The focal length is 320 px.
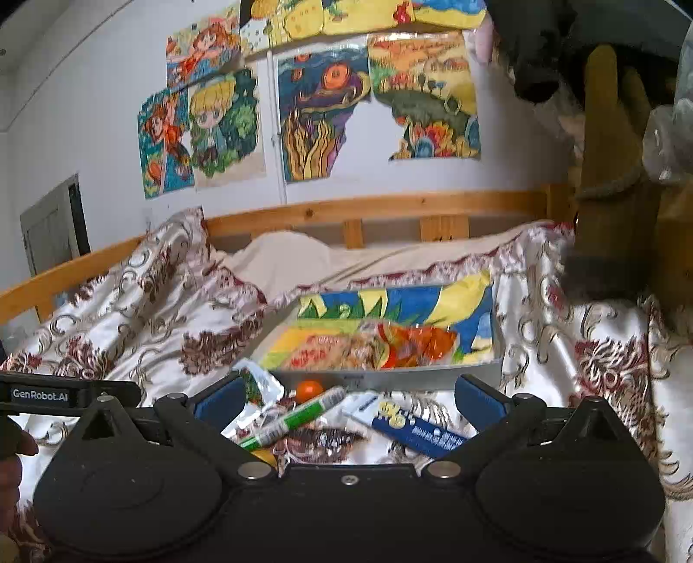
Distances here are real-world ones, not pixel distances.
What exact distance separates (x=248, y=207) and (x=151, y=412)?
89.1cm

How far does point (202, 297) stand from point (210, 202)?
0.42 meters

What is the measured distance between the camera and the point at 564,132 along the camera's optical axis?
1.468 ft

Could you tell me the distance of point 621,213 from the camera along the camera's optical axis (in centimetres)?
28.6

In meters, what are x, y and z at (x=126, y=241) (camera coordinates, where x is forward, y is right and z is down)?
(0.686, -0.584, -0.149)

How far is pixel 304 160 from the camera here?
2.645 feet

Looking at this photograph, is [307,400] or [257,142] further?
[257,142]

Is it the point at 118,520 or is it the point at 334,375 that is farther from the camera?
the point at 334,375

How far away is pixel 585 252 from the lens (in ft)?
1.11

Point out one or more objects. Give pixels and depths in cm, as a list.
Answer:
- green-and-white stick pack [295, 420]: 32.7 cm
- blue-and-white box [412, 427]: 29.7 cm
- small orange ball [310, 389]: 36.0 cm

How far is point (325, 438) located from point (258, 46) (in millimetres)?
967

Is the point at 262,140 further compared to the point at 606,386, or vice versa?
the point at 262,140

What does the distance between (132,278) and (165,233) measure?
0.499 feet

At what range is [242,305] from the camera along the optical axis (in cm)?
64.2

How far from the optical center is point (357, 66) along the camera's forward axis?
685 millimetres

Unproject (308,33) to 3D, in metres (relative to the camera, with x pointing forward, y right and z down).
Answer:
(0.651, -0.115, -0.720)

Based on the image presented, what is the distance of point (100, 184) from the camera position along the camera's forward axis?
3.168ft

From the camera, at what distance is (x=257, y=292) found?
677 millimetres
